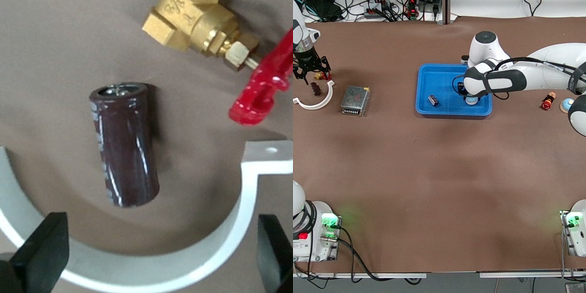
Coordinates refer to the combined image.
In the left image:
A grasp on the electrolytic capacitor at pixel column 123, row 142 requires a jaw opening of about 2.7 centimetres.
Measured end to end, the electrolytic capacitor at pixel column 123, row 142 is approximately 6.5 centimetres.
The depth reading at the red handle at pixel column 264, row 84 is 14.3 centimetres.
